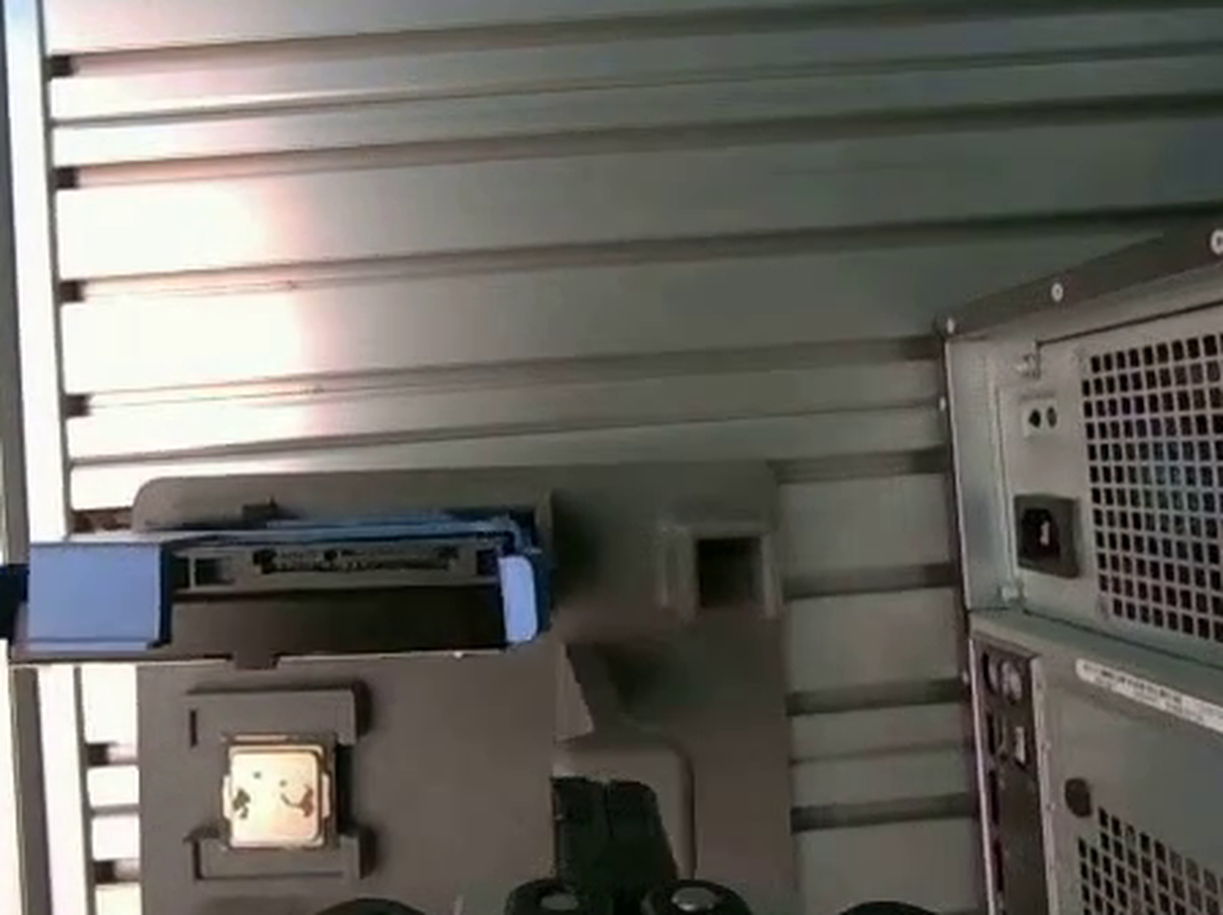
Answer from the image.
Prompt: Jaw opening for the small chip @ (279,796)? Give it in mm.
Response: I'd say 35mm.

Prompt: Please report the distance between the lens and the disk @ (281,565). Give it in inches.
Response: 8.5in, roughly.

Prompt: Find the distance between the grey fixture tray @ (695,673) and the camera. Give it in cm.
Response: 36.6cm or so.

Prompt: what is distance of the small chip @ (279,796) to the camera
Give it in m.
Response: Its depth is about 0.346m.

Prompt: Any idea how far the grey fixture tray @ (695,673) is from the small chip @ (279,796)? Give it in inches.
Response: approx 5.6in

